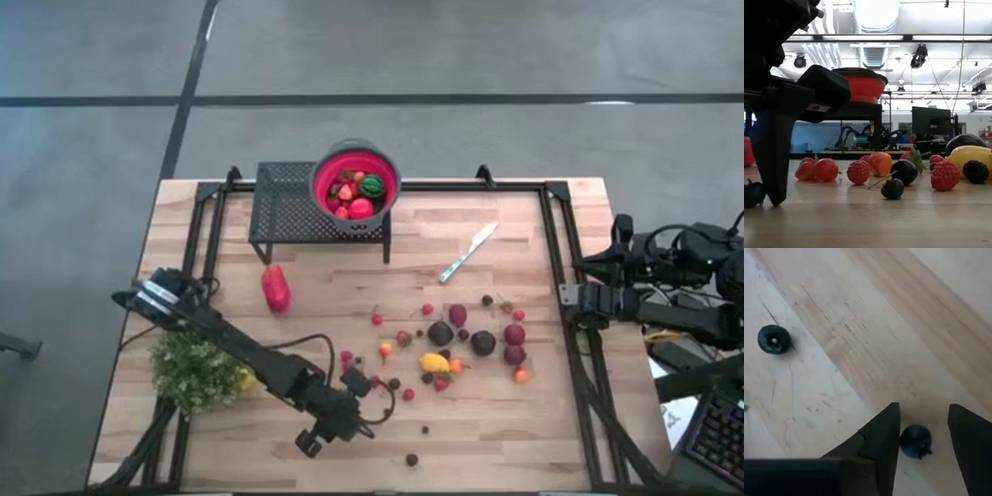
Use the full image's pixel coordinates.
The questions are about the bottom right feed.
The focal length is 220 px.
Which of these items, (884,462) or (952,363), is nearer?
(884,462)

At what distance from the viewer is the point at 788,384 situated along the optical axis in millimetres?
115

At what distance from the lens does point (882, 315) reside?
0.112m

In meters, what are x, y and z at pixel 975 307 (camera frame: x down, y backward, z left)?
(-0.032, -0.104, -0.054)

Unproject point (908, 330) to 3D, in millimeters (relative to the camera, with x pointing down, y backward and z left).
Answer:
(-21, -109, -20)

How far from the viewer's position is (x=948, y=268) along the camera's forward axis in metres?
0.111

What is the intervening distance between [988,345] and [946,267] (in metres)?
0.047

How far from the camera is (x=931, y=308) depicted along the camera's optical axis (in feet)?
0.356

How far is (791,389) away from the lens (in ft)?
0.373

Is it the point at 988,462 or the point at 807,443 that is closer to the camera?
the point at 988,462

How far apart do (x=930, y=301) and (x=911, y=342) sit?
0.024 m

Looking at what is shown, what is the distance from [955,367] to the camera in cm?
10.1

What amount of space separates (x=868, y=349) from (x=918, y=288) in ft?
0.133

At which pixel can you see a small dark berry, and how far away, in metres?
(915, 441), 0.094 metres

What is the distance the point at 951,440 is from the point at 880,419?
36 mm

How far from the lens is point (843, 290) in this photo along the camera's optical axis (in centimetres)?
11.9

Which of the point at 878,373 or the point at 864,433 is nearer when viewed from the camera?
the point at 864,433

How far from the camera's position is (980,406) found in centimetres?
9.5
